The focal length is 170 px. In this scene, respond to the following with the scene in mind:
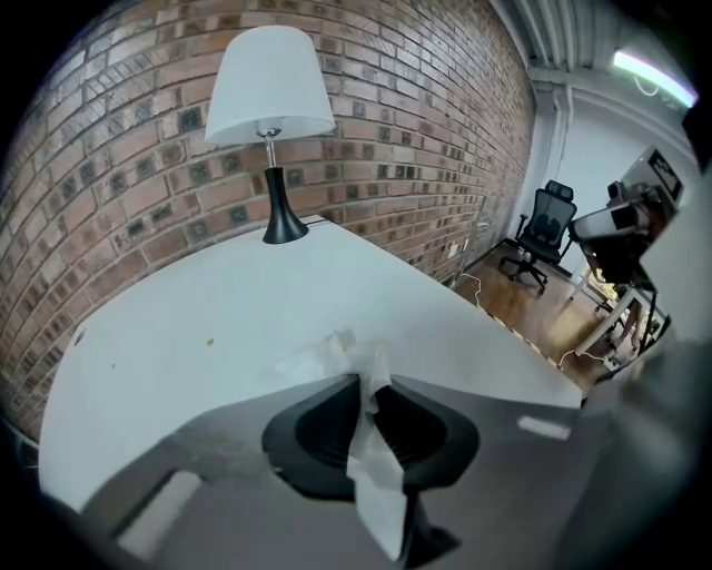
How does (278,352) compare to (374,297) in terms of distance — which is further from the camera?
(374,297)

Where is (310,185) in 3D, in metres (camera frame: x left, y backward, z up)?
(0.135, -0.395, 0.280)

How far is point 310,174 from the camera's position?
1.239ft

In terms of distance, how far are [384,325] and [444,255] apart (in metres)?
1.108

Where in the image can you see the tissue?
[335,354]

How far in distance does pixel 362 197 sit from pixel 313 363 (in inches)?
20.55

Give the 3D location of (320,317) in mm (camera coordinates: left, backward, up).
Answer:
(41, -164, -27)

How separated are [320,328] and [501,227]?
104.53 inches

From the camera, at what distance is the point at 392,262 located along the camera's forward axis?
0.805ft

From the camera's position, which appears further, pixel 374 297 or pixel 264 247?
pixel 264 247

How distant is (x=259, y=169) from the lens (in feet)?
0.995

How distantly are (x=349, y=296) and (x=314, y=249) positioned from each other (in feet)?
0.441

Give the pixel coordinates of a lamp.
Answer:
(269, 110)

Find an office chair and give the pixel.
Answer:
(541, 229)

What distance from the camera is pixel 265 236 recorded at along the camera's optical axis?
312 millimetres

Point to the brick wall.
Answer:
(132,146)

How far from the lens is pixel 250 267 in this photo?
23.8 cm

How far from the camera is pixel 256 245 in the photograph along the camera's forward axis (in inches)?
11.83

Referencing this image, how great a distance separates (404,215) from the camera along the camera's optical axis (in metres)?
0.657

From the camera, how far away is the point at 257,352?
0.131 m

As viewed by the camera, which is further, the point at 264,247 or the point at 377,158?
the point at 377,158
